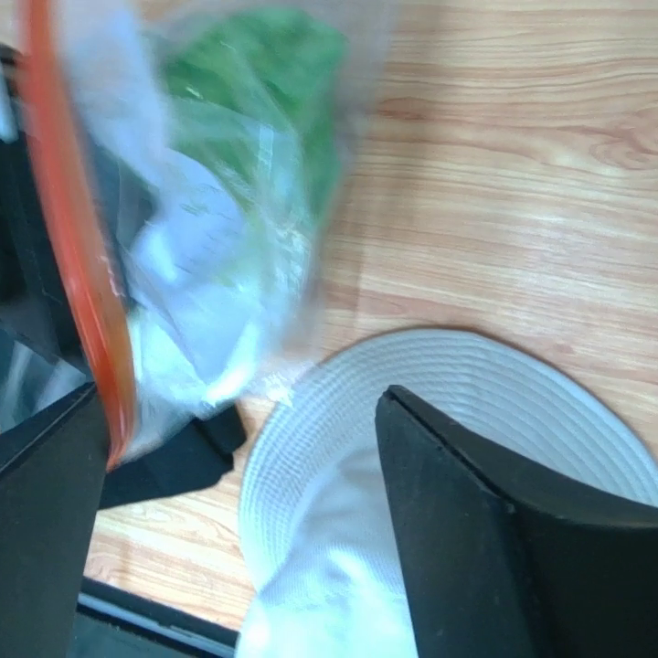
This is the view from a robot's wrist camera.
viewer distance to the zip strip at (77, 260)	14.0 cm
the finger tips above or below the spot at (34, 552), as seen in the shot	Above
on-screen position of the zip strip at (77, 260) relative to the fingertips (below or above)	Above
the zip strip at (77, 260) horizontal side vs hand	Left
